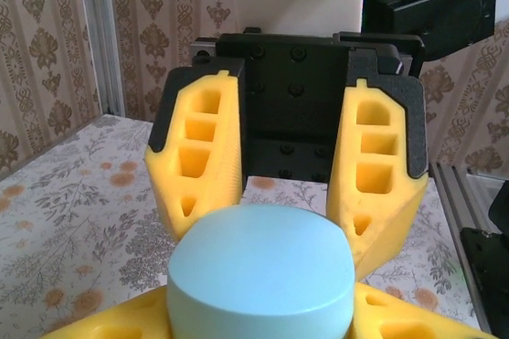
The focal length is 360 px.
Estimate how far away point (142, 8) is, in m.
0.723
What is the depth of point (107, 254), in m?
0.455
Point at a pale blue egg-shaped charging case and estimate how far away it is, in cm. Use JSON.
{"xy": [261, 277], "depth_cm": 6.6}
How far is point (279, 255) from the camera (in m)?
0.072
